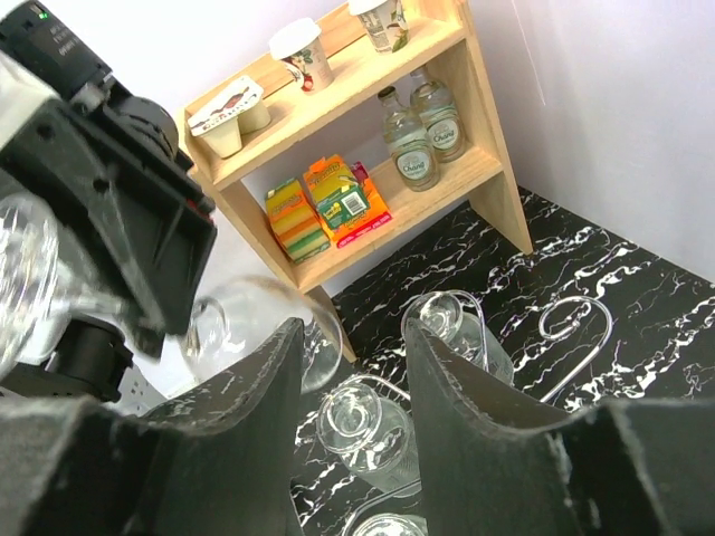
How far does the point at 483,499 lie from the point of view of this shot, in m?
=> 0.063 metres
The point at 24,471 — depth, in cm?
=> 3.1 centimetres
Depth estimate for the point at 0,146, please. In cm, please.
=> 21.0 centimetres
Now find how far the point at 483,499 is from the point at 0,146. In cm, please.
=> 26.0 centimetres
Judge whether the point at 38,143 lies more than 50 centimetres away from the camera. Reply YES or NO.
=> NO
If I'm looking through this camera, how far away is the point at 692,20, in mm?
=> 428 millimetres
